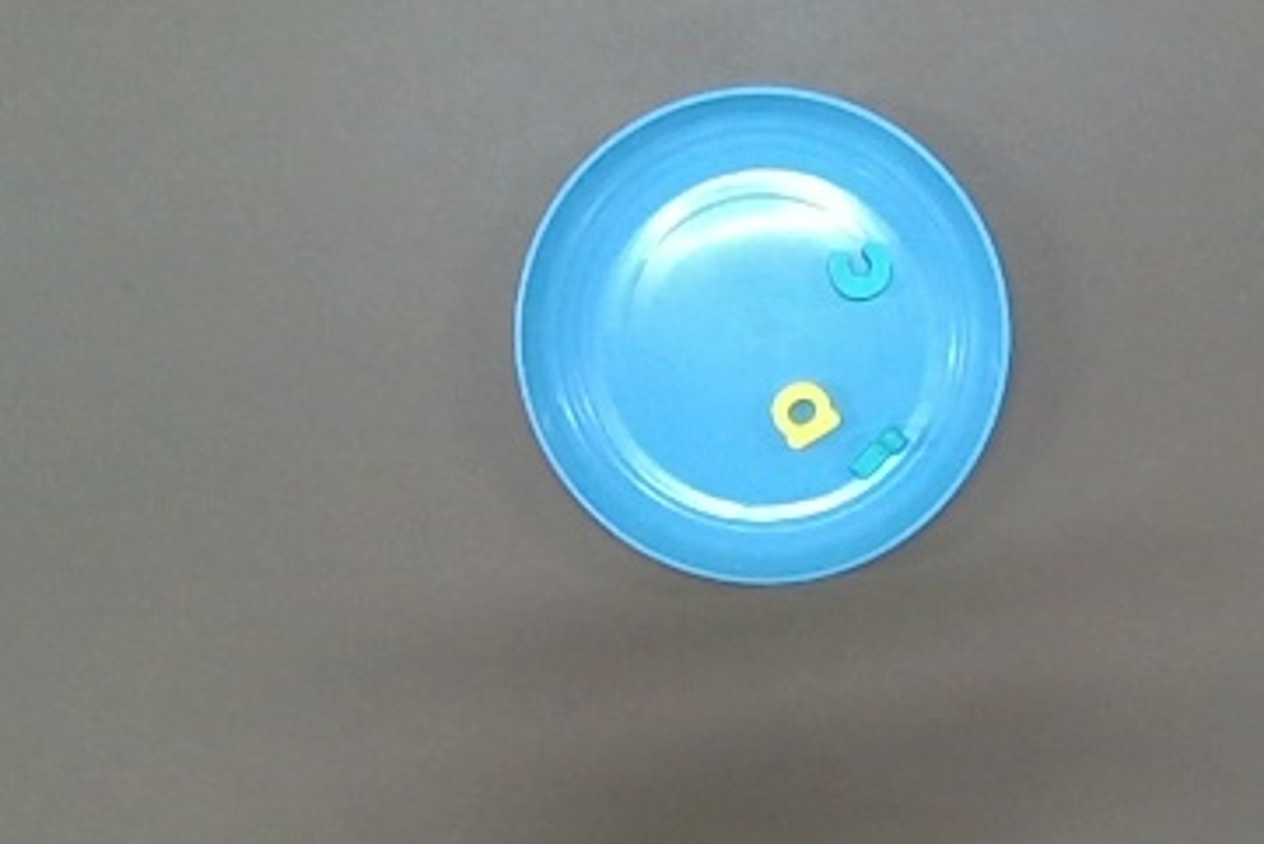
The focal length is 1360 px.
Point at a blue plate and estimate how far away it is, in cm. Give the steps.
Position in the image: (761, 306)
Endpoints: (588, 161), (937, 510)
Apparent size = √((937 − 588)² + (510 − 161)²) = 494 px
True size ≈ 19.8 cm
Distance from the camera = focal length × true size ÷ apparent size = 1360 × 19.8 ÷ 494 = 54.5 cm
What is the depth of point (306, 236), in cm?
55.5
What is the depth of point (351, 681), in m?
0.586
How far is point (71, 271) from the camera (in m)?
0.556
